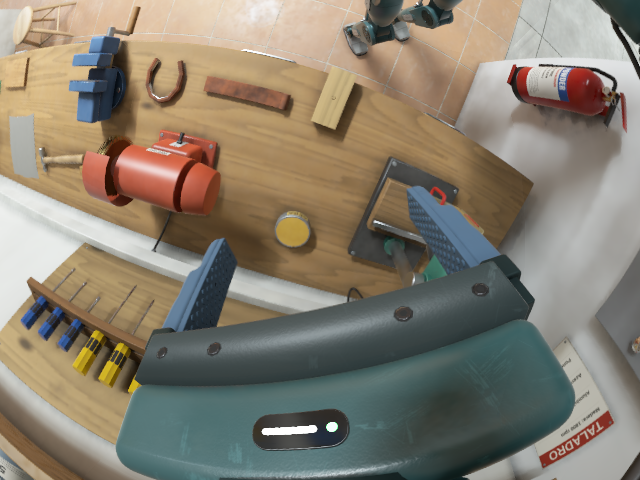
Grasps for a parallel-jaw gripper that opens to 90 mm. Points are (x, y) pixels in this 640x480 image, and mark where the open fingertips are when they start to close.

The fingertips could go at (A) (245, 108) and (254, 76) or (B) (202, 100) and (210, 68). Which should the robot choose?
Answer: A

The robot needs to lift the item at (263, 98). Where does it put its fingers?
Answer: [[241, 104], [248, 79]]

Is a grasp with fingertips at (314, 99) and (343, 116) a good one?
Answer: Yes

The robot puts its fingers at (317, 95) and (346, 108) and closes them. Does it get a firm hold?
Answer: Yes

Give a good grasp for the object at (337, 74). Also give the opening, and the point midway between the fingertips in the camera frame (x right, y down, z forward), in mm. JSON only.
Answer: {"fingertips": [[317, 91], [348, 103]], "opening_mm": 80, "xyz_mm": [31, -335, 552]}

